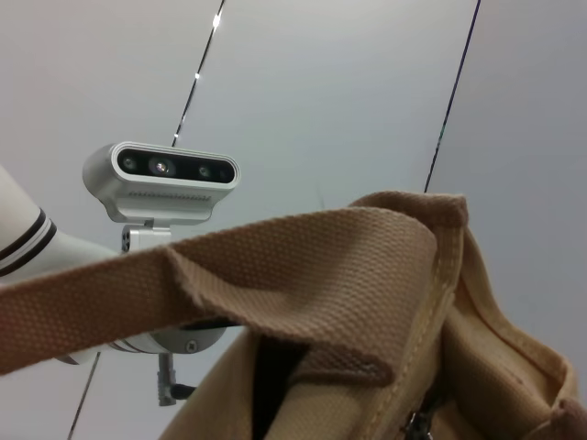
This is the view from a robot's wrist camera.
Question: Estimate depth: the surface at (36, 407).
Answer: About 26.7 inches

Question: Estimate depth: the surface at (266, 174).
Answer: About 32.2 inches

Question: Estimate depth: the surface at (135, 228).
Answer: About 13.2 inches

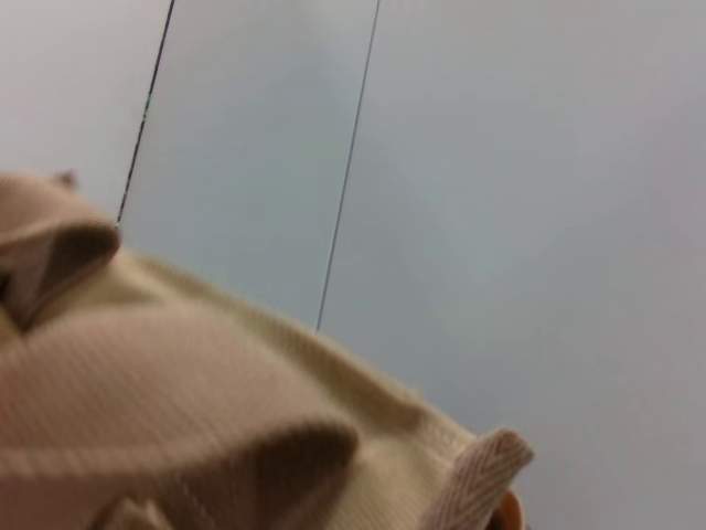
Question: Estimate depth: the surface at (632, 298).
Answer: About 16.9 inches

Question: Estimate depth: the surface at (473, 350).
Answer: About 19.1 inches

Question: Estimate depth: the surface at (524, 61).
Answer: About 19.5 inches

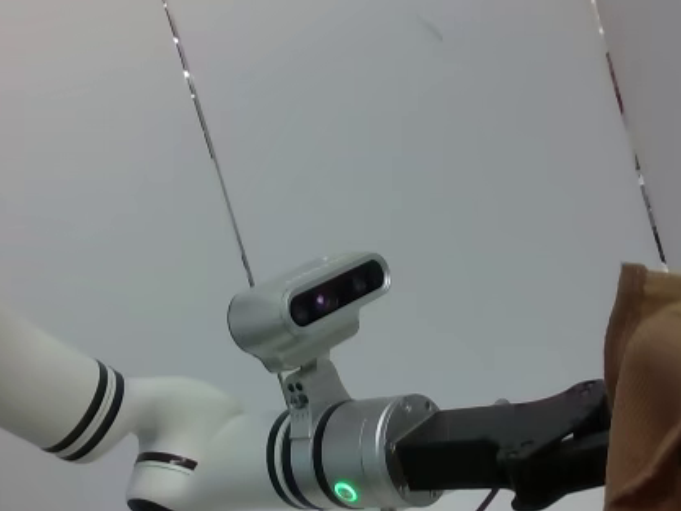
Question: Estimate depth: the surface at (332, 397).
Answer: About 23.2 inches

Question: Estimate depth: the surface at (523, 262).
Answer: About 38.0 inches

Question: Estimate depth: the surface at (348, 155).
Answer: About 36.8 inches

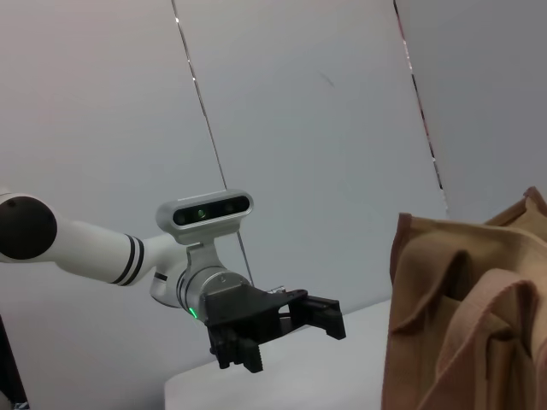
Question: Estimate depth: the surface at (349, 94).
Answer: About 38.0 inches

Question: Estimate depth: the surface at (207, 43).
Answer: About 35.7 inches

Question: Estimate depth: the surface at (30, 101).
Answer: About 33.6 inches

